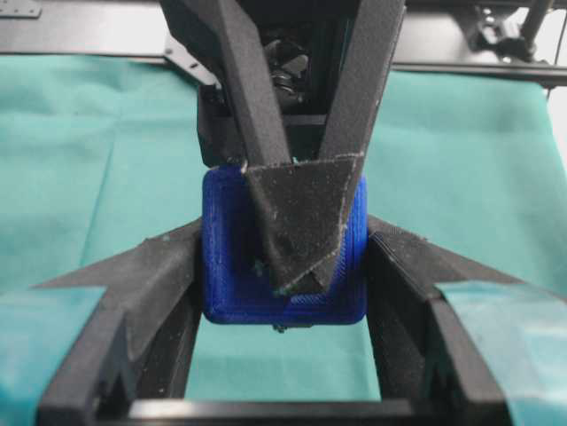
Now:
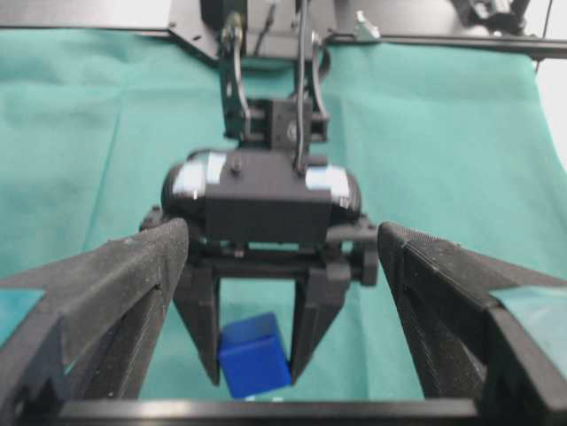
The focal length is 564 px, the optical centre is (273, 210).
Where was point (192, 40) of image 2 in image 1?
[189, 68]
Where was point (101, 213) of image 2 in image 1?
[91, 256]
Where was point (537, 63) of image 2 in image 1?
[548, 92]
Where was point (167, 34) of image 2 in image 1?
[164, 61]
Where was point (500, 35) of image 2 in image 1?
[509, 61]
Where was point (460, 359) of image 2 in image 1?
on the gripper
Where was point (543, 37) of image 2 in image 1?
[555, 64]
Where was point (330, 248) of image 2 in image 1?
moved
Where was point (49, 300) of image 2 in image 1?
on the gripper
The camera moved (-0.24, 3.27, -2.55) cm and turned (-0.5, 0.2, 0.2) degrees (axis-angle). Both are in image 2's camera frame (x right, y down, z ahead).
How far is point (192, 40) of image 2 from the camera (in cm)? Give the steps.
Match in image 1: (189, 68)
Lens distortion: small
With the camera's turn undone = (189, 68) rotated by (0.5, -0.2, -0.2) degrees = (186, 63)
Shift in y = 63 - 40 = 23 px
Pixels from centre = 63 - 210 = -147 px
Depth = (focal length · move down - pixels from centre · move ahead) / shift = (564 · 3.27 - (-147) · (-2.55)) / 23 = (1844.28 - 374.85) / 23 = 1469.43 / 23 = 63.9 cm
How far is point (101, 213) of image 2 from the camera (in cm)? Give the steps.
Match in image 1: (91, 256)
Lens distortion: small
With the camera's turn undone = (91, 256) rotated by (0.5, -0.2, -0.2) degrees = (89, 252)
Shift in y = 252 - 213 = 39 px
Pixels from centre = 252 - 210 = 42 px
Depth = (focal length · move down - pixels from centre · move ahead) / shift = (564 · 3.27 - 42 · (-2.55)) / 39 = (1844.28 - (-107.1)) / 39 = 1951.38 / 39 = 50.0 cm
